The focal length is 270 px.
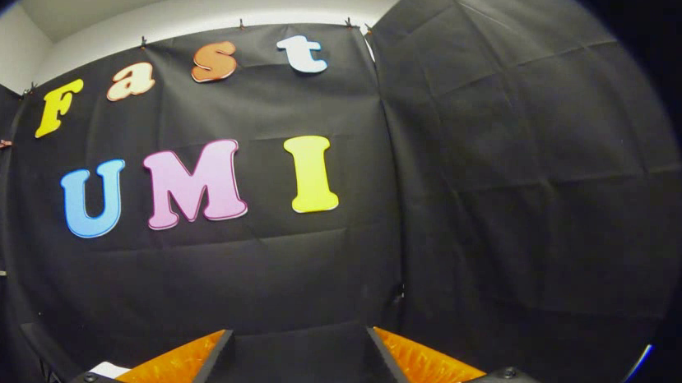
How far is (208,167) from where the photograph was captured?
86.1 cm

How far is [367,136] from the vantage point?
1051 mm

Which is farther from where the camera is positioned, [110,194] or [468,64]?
[110,194]

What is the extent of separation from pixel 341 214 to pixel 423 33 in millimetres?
869

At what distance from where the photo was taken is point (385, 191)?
1.039 meters

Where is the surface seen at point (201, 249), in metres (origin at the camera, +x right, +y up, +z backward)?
(-0.482, -0.227, -0.812)

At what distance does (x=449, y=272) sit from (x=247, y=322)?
2.441ft

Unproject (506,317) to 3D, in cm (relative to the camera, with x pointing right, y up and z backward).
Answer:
(44.7, -34.7, -50.4)

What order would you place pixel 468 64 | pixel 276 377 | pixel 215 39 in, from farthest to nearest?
pixel 215 39 → pixel 276 377 → pixel 468 64

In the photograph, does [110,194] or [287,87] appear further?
[287,87]

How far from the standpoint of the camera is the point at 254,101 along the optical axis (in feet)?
3.151

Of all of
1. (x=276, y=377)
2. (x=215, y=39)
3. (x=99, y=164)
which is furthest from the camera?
(x=215, y=39)

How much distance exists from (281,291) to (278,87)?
923 millimetres

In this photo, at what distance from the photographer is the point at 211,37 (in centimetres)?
96.3

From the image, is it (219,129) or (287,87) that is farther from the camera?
(287,87)

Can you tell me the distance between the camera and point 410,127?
37.15 inches

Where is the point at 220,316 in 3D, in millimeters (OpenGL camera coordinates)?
(-431, -524, -798)

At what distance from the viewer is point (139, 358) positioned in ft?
2.146

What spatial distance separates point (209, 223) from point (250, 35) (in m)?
1.036

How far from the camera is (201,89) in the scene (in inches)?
35.80

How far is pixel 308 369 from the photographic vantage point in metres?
0.866

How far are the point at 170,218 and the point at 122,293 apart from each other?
42.6 centimetres

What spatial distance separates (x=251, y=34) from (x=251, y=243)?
112.2 cm
